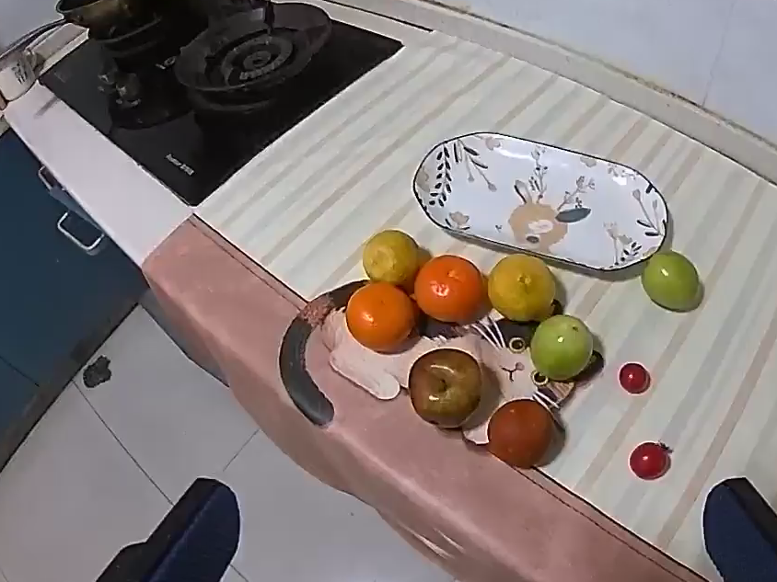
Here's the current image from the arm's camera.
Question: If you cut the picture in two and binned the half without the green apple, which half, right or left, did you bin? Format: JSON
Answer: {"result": "left"}

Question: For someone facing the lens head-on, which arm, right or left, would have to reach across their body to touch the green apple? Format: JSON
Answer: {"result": "right"}

